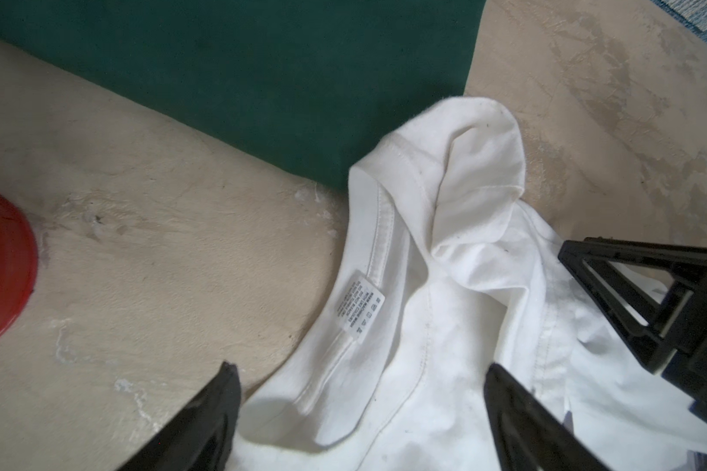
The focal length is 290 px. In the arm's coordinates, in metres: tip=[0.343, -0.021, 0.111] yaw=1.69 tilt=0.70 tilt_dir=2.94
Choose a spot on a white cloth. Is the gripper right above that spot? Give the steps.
White cloth: pixel (374, 405)
Spot straight below the gripper: (323, 329)
Gap right in the image: about 0.033 m
Gap up in the image: about -0.044 m
Image right, in the arm's axes = (cos(yaw), sin(yaw)) = (cos(1.69), sin(1.69)) = (-0.119, 0.993)
Image up, in the arm's axes = (-sin(yaw), cos(yaw)) = (-0.993, -0.119)
Move = gap right * image right + gap up * image up = 0.033 * (-0.119, 0.993) + (-0.044) * (-0.993, -0.119) = (0.040, 0.038) m
Goal = tip + move = (0.343, -0.021) + (0.040, 0.038) = (0.383, 0.017) m
Length of the move = sqrt(0.040^2 + 0.038^2) = 0.055 m
Lined up (within 0.02 m)? 0.055 >= 0.02, so no
